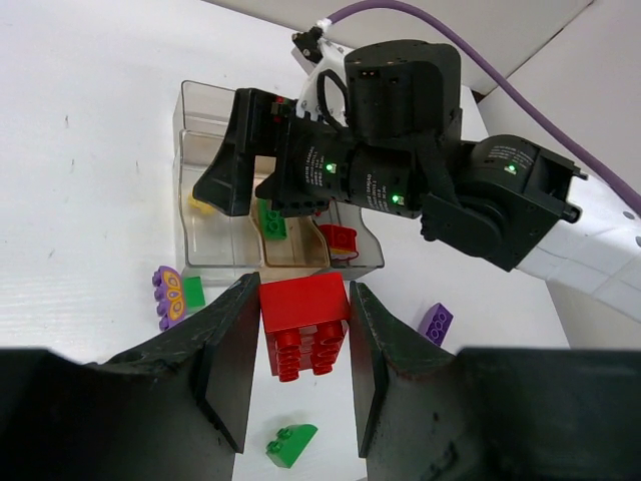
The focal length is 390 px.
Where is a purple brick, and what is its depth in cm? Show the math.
Position in the image: (436, 323)
Endpoints: (424, 315), (447, 330)
Size in the image = sqrt((447 - 424)^2 + (330 - 315)^2) = 27 px
True size: about 3.7 cm
Distance from the camera = focal length * true size / size in the image = 390 * 3.7 / 27 = 53.4 cm
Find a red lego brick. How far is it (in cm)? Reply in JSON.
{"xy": [303, 319], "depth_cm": 13.9}
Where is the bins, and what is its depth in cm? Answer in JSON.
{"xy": [200, 110], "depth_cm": 50.8}
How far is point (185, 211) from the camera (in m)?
0.457
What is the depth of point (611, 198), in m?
0.244
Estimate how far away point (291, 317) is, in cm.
13.9
